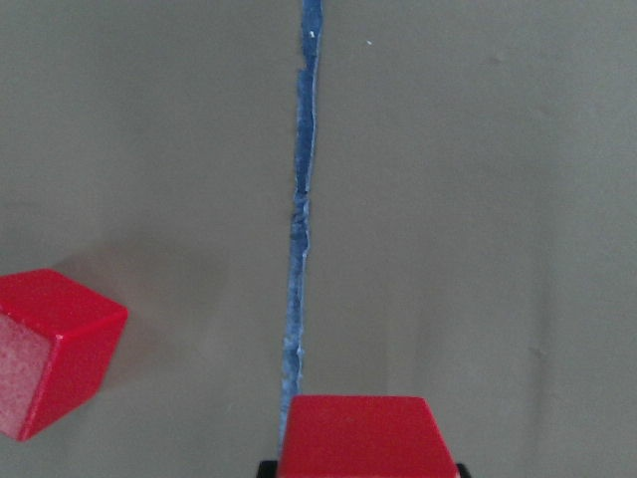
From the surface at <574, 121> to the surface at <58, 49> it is 23.9 centimeters.
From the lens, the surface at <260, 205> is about 21.3 centimeters away.
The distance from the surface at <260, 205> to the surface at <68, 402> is 12.1 centimeters.
